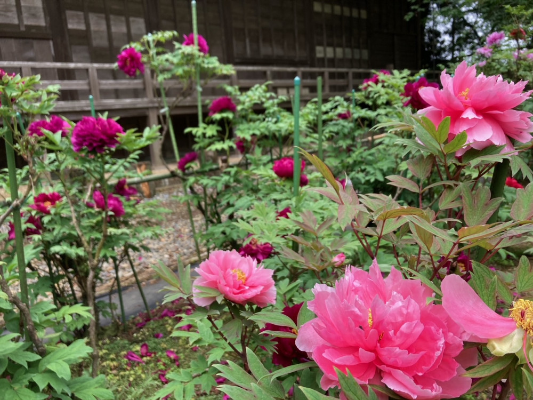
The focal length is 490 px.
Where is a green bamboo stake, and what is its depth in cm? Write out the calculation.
Pixel: (297, 137)
Endpoints: (295, 197), (297, 76)
Apparent size = sqrt((297 - 295)^2 + (197 - 76)^2) = 121 px
Actual size ≈ 38.4 cm
Distance from the camera = focal length * actual size / apparent size = 490 * 38.4 / 121 = 155.5 cm
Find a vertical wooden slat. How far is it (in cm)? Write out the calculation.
Pixel: (94, 83)
Endpoints: (91, 65), (96, 101)
Apparent size = sqrt((96 - 91)^2 + (101 - 65)^2) = 36 px
Actual size ≈ 32.8 cm
Distance from the camera = focal length * actual size / apparent size = 490 * 32.8 / 36 = 446.4 cm
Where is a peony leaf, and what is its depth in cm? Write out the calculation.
Pixel: (490, 366)
Endpoints: (463, 376), (514, 357)
Apparent size = sqrt((514 - 463)^2 + (376 - 357)^2) = 54 px
Actual size ≈ 7.4 cm
Distance from the camera = focal length * actual size / apparent size = 490 * 7.4 / 54 = 67.1 cm
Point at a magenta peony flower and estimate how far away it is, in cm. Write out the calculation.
Pixel: (234, 280)
Endpoints: (195, 270), (274, 286)
Apparent size = sqrt((274 - 195)^2 + (286 - 270)^2) = 81 px
Actual size ≈ 15.8 cm
Distance from the camera = focal length * actual size / apparent size = 490 * 15.8 / 81 = 95.6 cm
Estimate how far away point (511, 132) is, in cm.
82.7
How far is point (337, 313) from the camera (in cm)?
67.7
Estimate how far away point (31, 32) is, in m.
4.460
